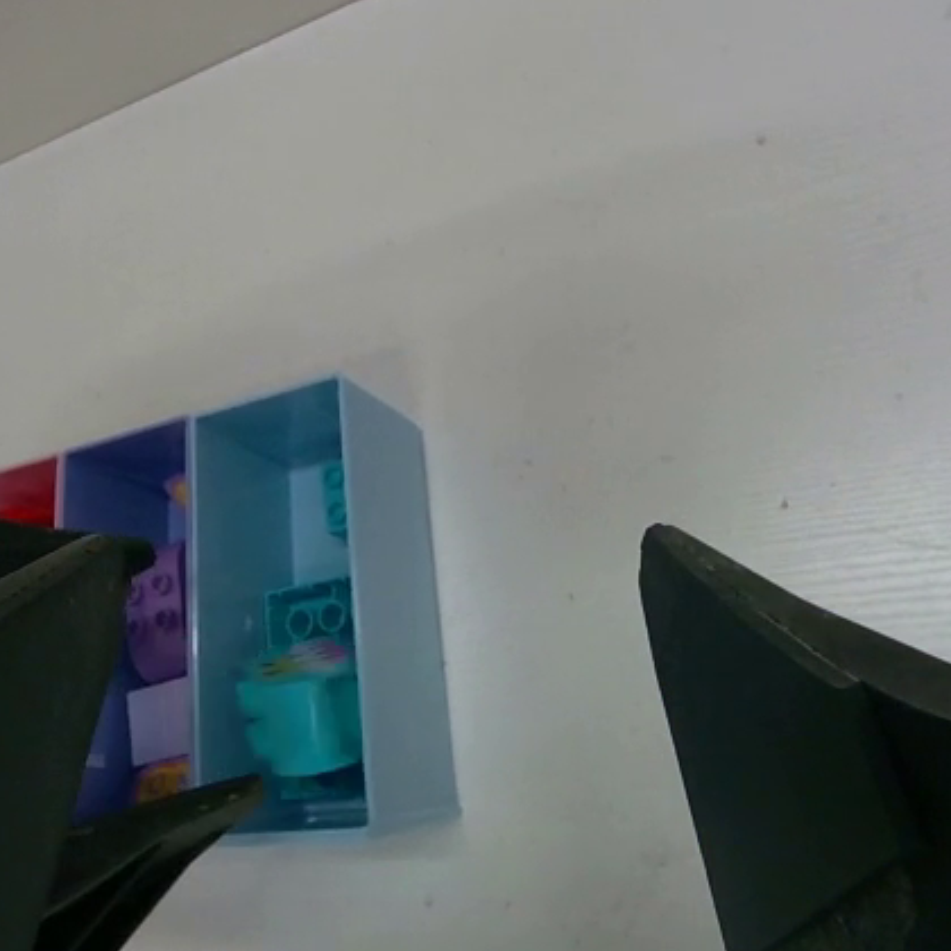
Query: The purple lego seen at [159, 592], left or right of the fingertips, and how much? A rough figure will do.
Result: left 10 cm
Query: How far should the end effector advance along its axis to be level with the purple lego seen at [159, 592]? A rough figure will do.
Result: 12 cm
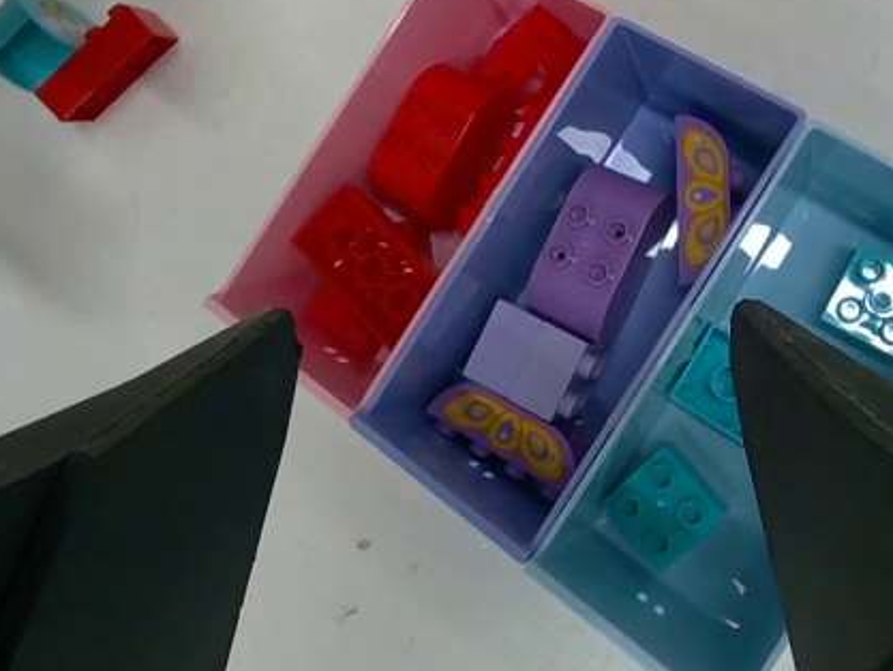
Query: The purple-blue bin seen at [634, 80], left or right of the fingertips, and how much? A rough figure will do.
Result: right 4 cm
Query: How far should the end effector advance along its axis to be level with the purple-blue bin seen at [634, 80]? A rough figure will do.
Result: 17 cm
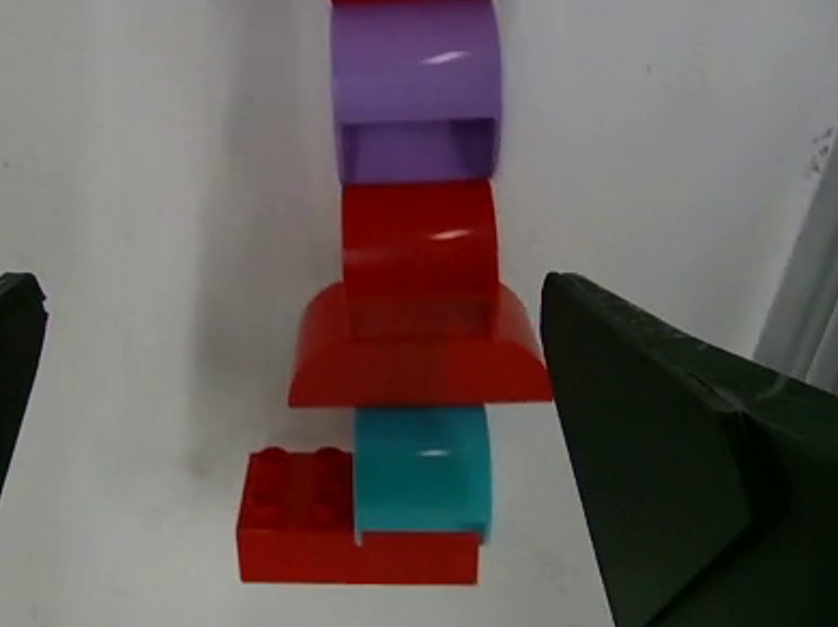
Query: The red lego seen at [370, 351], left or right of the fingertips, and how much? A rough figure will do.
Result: right 2 cm
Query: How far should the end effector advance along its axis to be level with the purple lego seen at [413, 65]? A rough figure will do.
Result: 4 cm
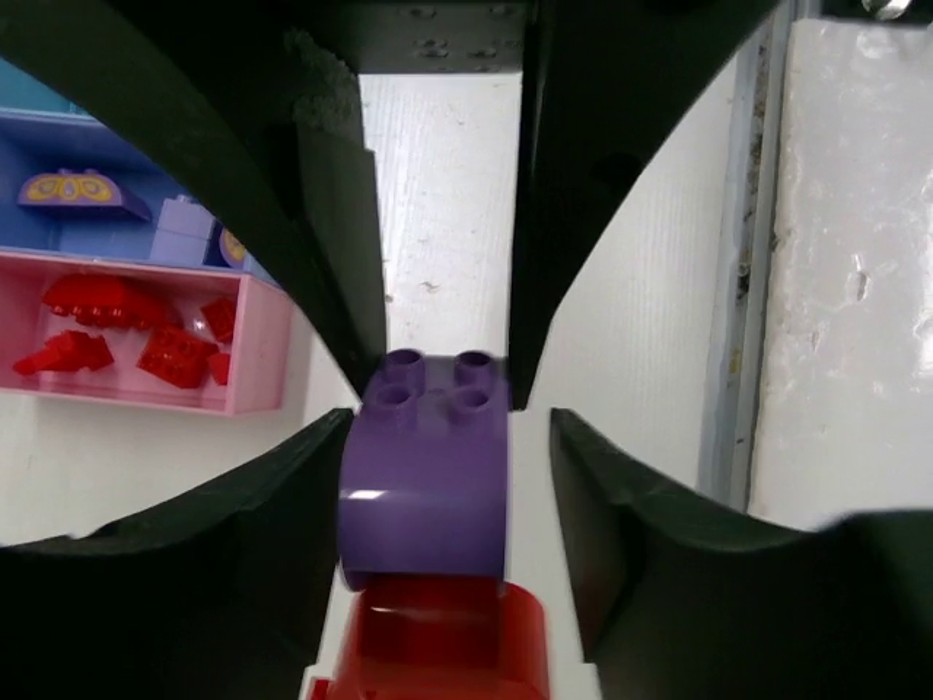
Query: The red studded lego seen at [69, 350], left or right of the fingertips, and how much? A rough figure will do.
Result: left 23 cm
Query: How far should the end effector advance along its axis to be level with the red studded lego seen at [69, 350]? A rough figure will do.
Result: 13 cm
